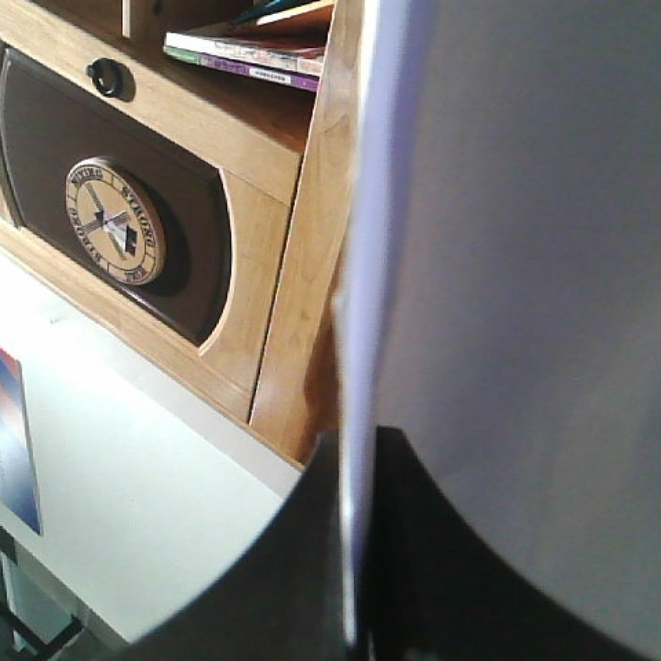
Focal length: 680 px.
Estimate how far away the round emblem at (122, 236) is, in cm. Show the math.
Actual size ≈ 17.2 cm
Edge pixels: (84, 159), (146, 283)
Apparent size = sqrt((146 - 84)^2 + (283 - 159)^2) = 139 px
Distance from the camera = focal length * actual size / apparent size = 680 * 17.2 / 139 = 84.1 cm
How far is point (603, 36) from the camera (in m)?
0.149
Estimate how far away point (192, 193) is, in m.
0.777
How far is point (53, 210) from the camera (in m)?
0.962
